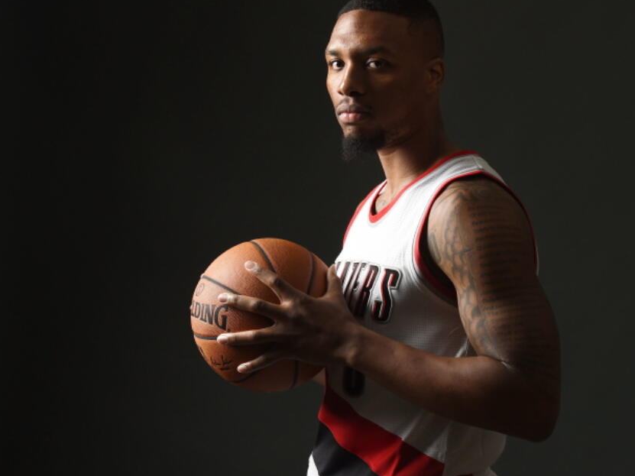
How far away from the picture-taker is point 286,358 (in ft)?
4.57

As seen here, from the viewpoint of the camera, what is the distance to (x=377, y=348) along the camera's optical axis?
1.26 meters

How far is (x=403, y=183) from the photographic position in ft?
5.05

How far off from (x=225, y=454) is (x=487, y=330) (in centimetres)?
209

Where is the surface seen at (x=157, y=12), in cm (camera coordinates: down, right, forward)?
(-89, -63, 315)

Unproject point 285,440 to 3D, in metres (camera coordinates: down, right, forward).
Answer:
(0.79, -0.12, 3.04)

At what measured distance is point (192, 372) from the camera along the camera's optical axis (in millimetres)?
3121

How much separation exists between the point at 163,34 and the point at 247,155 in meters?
0.59

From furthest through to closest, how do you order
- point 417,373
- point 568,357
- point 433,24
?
1. point 568,357
2. point 433,24
3. point 417,373

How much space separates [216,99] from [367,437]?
6.52 feet

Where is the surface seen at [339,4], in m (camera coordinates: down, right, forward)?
(-0.91, 0.09, 3.07)

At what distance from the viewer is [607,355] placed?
9.20ft

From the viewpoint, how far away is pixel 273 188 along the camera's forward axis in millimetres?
3092

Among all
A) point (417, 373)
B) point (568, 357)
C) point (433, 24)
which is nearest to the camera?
point (417, 373)

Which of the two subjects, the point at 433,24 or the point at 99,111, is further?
the point at 99,111

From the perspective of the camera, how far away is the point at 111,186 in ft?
10.3

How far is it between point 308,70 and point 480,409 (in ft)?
6.96

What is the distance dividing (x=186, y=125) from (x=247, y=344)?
1961mm

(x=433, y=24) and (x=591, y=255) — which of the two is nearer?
(x=433, y=24)

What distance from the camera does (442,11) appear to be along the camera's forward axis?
9.79 ft

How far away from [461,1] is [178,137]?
1.22 metres

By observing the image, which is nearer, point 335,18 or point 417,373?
point 417,373

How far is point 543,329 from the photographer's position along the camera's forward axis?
1214 millimetres
